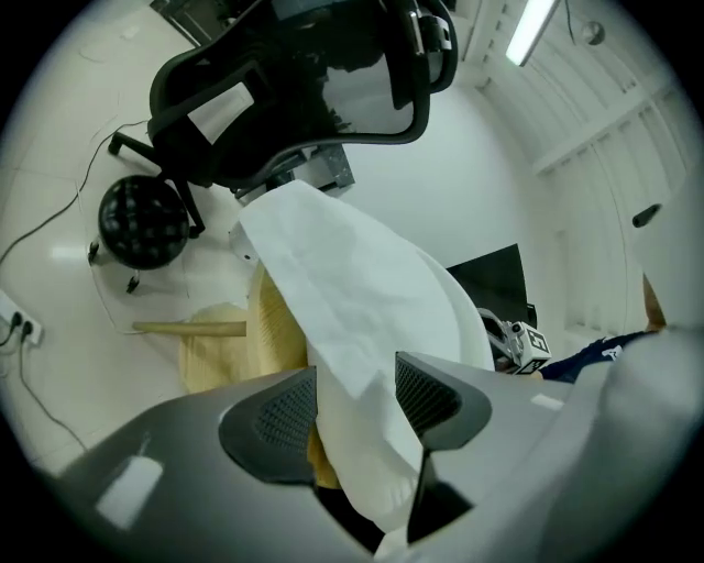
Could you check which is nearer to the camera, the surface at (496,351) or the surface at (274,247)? the surface at (274,247)
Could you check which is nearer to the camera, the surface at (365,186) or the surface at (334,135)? the surface at (334,135)
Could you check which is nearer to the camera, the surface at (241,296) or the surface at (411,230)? the surface at (241,296)
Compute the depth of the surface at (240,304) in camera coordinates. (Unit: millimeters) about 830 mm
